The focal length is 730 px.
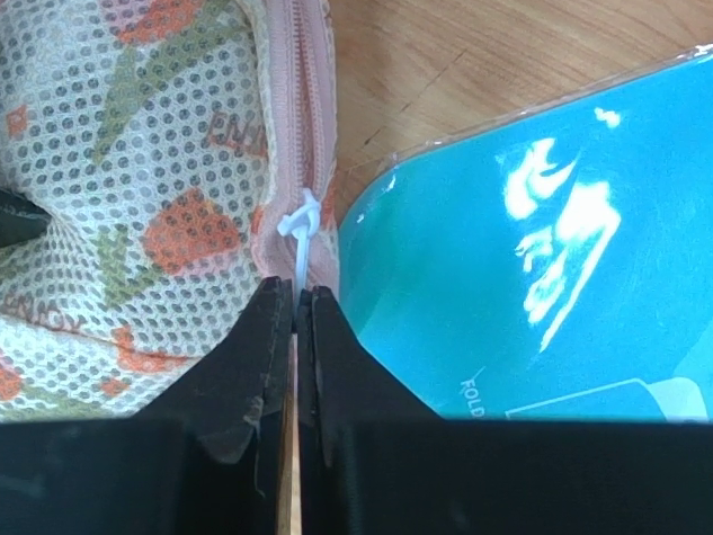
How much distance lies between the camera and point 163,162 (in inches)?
5.96

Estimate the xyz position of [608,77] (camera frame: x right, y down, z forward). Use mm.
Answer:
(56, -43, 164)

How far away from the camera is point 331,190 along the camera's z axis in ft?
0.502

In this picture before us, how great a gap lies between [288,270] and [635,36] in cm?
9.2

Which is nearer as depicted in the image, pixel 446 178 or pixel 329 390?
pixel 329 390

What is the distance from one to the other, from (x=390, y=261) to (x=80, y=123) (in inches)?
3.12

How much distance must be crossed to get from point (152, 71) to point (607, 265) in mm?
112

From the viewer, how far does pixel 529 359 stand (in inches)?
7.09

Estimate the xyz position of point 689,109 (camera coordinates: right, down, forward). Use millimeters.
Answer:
(73, -35, 163)

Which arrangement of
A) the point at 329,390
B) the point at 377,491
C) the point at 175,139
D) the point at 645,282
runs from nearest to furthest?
the point at 377,491 < the point at 329,390 < the point at 175,139 < the point at 645,282

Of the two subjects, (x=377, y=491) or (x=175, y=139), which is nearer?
(x=377, y=491)

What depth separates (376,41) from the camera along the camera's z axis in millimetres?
169

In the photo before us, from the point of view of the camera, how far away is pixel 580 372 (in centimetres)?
17.9

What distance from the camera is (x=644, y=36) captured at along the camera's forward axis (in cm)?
16.1

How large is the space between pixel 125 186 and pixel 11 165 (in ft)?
0.083

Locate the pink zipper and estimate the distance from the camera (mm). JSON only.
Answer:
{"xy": [293, 33], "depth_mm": 145}

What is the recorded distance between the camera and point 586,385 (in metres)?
0.179

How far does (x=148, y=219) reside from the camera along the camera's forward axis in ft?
0.501
